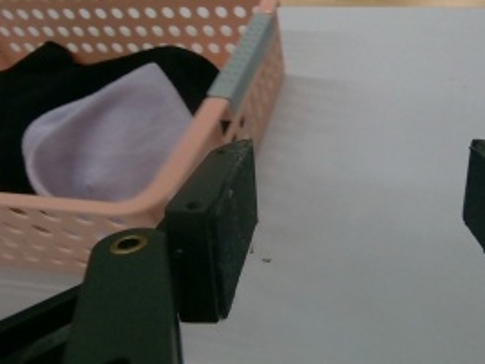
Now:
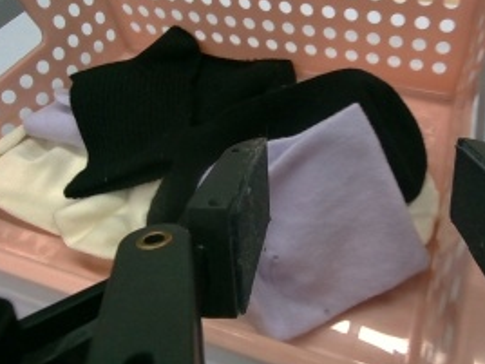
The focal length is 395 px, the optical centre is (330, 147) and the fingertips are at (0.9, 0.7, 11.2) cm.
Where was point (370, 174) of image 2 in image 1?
[170, 115]
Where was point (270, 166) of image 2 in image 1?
[75, 112]
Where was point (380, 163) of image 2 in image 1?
[179, 106]
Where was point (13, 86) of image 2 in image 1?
out of view
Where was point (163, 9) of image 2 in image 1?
[35, 28]
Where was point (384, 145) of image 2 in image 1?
[181, 93]
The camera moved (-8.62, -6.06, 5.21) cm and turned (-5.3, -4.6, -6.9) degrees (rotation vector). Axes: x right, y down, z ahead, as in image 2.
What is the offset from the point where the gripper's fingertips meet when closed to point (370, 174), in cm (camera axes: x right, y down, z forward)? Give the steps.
In image 1: (170, 115)
Lens distortion: small
Corrected for the turn = (170, 115) rotated by (5.3, 4.6, 6.9) degrees = (211, 62)
Parallax in x = 211 - 370 = -159 px
Pixels from centre = 211 - 330 = -119 px
Depth = (focal length · move right - pixels from centre · move ahead) / parallax = (395 · (-8.62) - (-119) · 5.21) / (-159) = (-3404.9 - (-619.99)) / (-159) = -2784.91 / (-159) = 17.5 cm
Right of the camera = (x - centre x) · depth / focal length = (370 - 330) · 17.5 / 395 = 1.8 cm
Down from the camera = (y - centre y) · depth / focal length = (174 - 147) · 17.5 / 395 = 1.2 cm
Offset = (right, down, depth) - fingertips = (1.8, 1.2, 17.5) - (0.9, 0.7, 11.2) = (0.9, 0.5, 6.3) cm
Between the fingers? no
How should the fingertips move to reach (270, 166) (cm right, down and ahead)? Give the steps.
In image 1: (75, 112)
Lens distortion: small
Corrected for the turn = (75, 112) rotated by (5.3, 4.6, 6.9) degrees = (122, 50)
Parallax in x = 122 - 270 = -148 px
Pixels from centre = 122 - 330 = -208 px
Depth = (focal length · move right - pixels from centre · move ahead) / parallax = (395 · (-8.62) - (-208) · 5.21) / (-148) = (-3404.9 - (-1083.68)) / (-148) = -2321.22 / (-148) = 15.7 cm
Right of the camera = (x - centre x) · depth / focal length = (270 - 330) · 15.7 / 395 = -2.4 cm
Down from the camera = (y - centre y) · depth / focal length = (166 - 147) · 15.7 / 395 = 0.8 cm
Offset = (right, down, depth) - fingertips = (-2.4, 0.8, 15.7) - (0.9, 0.7, 11.2) = (-3.3, 0.1, 4.5) cm
Between the fingers? no
